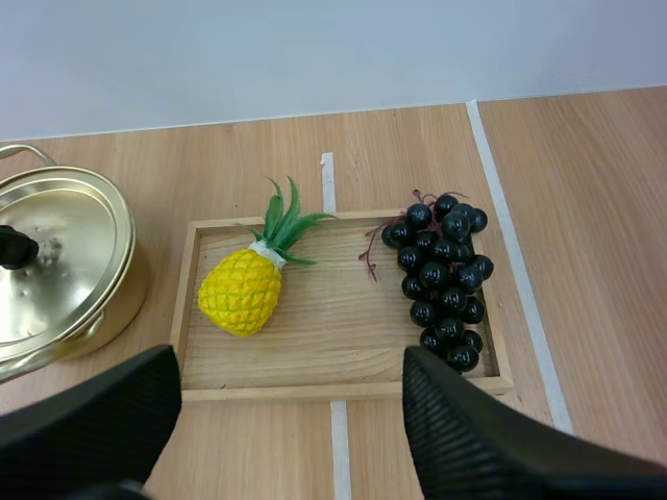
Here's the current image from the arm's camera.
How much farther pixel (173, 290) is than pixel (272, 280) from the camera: 6.1cm.
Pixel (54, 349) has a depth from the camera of 26.7cm.
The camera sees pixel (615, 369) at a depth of 31.0cm.
